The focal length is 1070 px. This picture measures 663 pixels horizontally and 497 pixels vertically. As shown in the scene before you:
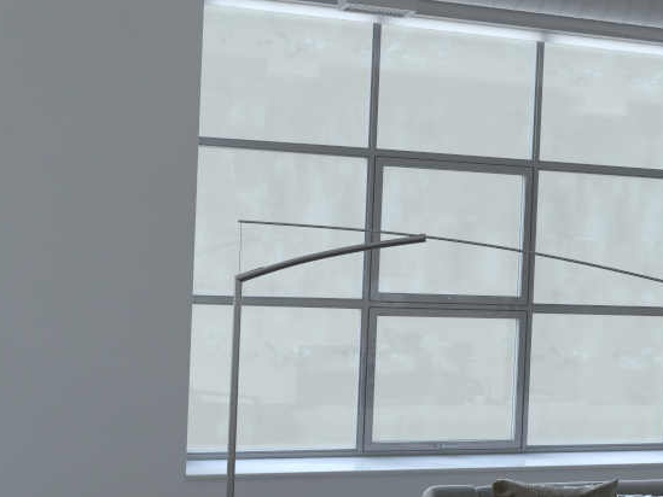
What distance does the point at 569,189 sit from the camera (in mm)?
22557

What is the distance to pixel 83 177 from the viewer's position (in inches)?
191

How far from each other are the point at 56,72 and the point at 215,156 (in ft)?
47.3

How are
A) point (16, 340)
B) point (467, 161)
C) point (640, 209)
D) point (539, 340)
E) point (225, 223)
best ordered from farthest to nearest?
point (640, 209) > point (539, 340) > point (225, 223) > point (467, 161) > point (16, 340)

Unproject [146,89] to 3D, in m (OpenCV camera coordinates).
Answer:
(-0.82, -0.71, 4.90)

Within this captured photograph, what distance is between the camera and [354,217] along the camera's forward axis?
20237 mm

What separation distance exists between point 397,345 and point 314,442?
2.66m

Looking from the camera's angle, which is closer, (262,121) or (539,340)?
(262,121)

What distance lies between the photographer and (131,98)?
4.89m

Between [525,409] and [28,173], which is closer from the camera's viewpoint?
[28,173]

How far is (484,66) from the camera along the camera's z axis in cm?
2287

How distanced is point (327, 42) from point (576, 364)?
27.9 feet

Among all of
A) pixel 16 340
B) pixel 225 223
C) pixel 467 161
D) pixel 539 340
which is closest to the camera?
pixel 16 340

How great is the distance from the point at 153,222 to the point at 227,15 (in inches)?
582

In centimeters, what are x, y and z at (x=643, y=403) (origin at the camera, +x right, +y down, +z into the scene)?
(699, 349, 2348)

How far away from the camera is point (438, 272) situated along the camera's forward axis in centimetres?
2168

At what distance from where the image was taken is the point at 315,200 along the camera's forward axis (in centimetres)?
2007

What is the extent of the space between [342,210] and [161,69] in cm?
1519

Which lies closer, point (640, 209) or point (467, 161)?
point (467, 161)

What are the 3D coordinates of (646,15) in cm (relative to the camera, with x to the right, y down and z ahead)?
(141, -105, 472)

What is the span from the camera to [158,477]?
16.2ft

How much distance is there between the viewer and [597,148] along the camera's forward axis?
23.6m

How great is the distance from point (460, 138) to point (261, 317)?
6.07 meters
